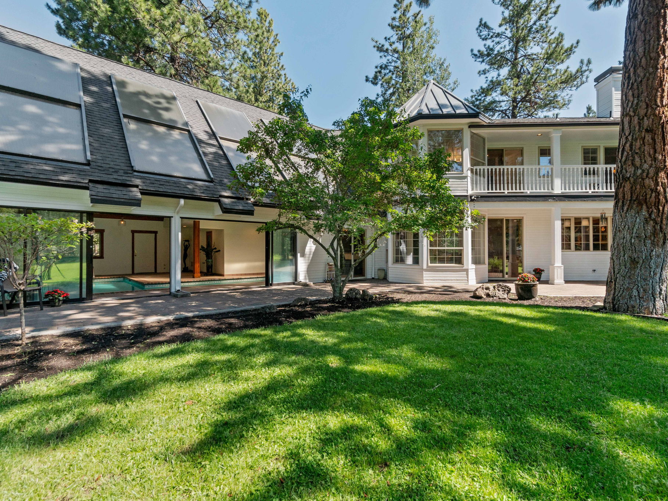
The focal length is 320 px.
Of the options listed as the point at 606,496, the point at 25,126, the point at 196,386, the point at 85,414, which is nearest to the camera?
the point at 606,496

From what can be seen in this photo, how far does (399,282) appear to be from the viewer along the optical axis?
11401 millimetres

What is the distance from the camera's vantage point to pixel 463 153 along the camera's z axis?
1066cm

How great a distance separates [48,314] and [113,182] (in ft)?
9.29

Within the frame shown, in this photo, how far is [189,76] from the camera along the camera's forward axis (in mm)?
17497

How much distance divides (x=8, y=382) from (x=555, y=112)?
85.1ft

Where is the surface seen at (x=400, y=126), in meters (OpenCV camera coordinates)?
(1.39, -2.58, 6.59)

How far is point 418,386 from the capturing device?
270 centimetres

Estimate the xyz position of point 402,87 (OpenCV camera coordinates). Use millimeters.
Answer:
(4850, -11466, 22388)

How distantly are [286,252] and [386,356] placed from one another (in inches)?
314

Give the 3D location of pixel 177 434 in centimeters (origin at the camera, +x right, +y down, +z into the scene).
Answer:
(-102, 120, 211)

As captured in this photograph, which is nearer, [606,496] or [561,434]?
[606,496]

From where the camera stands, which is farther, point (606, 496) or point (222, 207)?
point (222, 207)

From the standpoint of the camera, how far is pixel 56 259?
15.6 feet

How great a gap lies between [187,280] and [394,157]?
30.4 feet

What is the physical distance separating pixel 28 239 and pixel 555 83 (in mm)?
24485

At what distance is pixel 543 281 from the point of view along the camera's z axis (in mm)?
11664

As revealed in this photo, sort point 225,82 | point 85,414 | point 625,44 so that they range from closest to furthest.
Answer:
point 85,414
point 625,44
point 225,82

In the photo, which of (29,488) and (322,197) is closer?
(29,488)

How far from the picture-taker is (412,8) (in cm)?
2155

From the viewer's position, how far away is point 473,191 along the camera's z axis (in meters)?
10.9

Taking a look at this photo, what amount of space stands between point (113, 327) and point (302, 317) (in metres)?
2.89

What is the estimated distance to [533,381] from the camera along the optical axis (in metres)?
2.75
